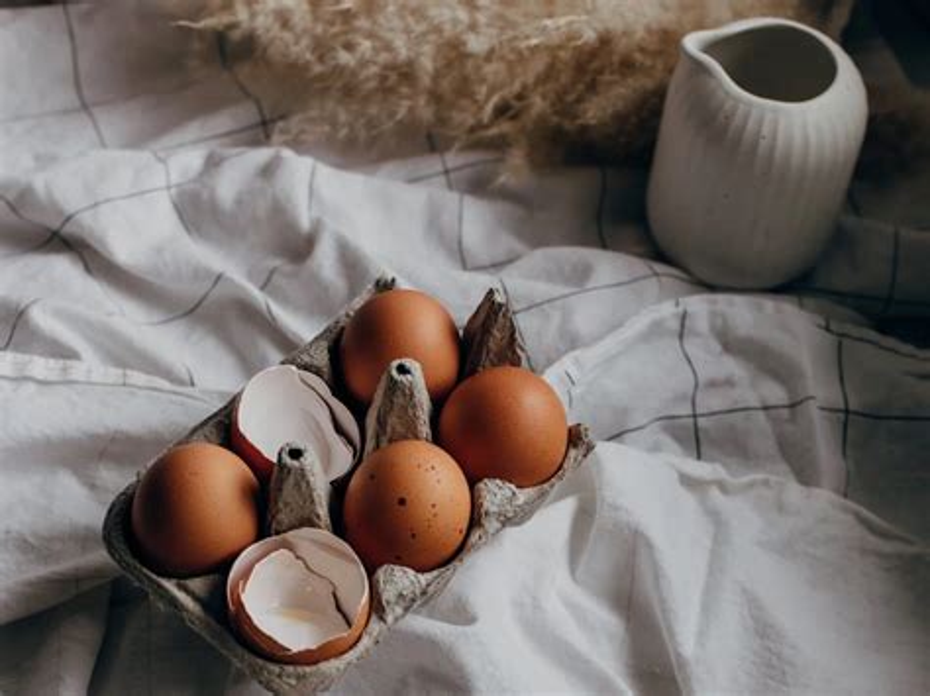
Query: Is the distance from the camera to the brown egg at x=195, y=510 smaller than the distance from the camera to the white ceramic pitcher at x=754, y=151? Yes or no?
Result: yes
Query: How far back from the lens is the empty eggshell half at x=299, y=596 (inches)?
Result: 23.5
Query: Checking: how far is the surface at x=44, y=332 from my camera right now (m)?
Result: 0.727
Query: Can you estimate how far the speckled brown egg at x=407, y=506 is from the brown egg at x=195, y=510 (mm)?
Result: 66
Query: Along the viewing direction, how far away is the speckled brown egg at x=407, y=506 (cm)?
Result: 59.5
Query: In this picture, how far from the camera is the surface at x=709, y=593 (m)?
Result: 0.674
